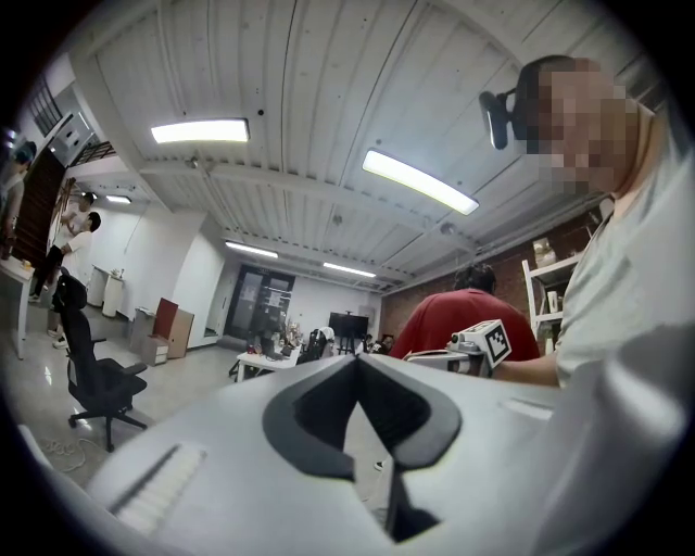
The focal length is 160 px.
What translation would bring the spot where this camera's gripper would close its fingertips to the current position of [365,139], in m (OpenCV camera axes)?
(0.129, -1.343, 1.191)

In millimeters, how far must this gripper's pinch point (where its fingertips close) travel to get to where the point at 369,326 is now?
5091

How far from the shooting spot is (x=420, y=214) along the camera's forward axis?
216.7cm

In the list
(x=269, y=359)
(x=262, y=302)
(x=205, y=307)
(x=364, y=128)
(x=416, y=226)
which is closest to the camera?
(x=364, y=128)

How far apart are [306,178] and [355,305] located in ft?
12.61

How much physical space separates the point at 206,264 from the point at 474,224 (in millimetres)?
5199

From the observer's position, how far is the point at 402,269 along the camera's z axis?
164.19 inches

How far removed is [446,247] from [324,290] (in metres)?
3.43

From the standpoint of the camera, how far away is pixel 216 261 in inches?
131.52

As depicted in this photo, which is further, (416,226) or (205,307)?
(205,307)

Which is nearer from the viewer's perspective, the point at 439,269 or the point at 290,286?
the point at 439,269

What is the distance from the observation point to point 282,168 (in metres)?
1.71

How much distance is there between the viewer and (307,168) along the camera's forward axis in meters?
1.71

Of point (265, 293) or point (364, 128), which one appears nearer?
point (364, 128)

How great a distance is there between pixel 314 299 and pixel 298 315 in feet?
2.18

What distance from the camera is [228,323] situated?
407.4cm

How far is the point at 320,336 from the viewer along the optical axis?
3017 mm

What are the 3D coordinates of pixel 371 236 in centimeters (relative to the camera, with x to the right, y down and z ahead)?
(38.4, -69.8, 294.1)

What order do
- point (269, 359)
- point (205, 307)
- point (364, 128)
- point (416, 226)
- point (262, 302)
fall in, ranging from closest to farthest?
point (364, 128), point (269, 359), point (416, 226), point (205, 307), point (262, 302)

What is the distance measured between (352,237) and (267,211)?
1.62 m

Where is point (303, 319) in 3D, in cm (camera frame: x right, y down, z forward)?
(-135.8, 131.2, 447.7)

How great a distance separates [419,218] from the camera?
2148 millimetres

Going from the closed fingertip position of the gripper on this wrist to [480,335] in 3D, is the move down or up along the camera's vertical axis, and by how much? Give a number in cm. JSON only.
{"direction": "down", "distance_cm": 5.4}

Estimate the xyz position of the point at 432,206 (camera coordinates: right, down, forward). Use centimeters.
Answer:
(110.1, -90.8, 198.1)

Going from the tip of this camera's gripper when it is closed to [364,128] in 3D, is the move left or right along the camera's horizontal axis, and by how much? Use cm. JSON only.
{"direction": "right", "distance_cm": 11.3}

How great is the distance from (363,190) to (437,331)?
1.93 m

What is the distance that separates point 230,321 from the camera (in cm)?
409.6
